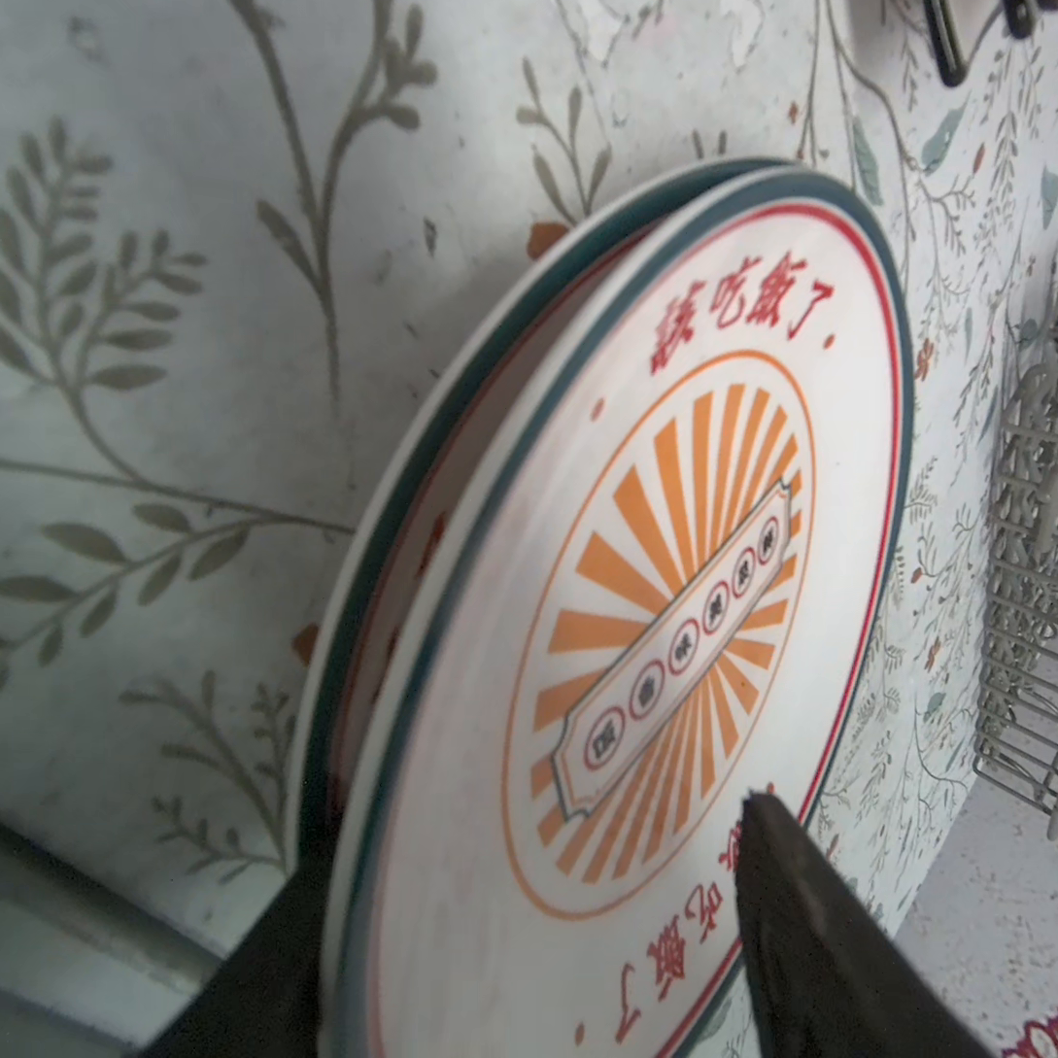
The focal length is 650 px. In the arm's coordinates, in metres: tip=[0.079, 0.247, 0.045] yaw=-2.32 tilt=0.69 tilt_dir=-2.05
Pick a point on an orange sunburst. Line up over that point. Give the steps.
Orange sunburst: pixel (649, 599)
Spot straight below the gripper: (513, 785)
Offset right in the picture: about 0.036 m
Offset up in the picture: about 0.016 m
Picture right, in the arm's axes = (cos(yaw), sin(yaw)) = (cos(-2.32), sin(-2.32)) = (-0.681, -0.732)
Picture up, in the arm's axes = (-sin(yaw), cos(yaw)) = (0.732, -0.681)
Move = offset right * picture right + offset up * picture up = 0.036 * (-0.681, -0.732) + 0.016 * (0.732, -0.681) = (-0.013, -0.037) m
Target = tip + move = (0.079, 0.247) + (-0.013, -0.037) = (0.066, 0.210) m
Distance to move = sqrt((-0.013)^2 + (-0.037)^2) = 0.039 m
Lined up before moving (within 0.02 m)? 0.039 >= 0.02, so no
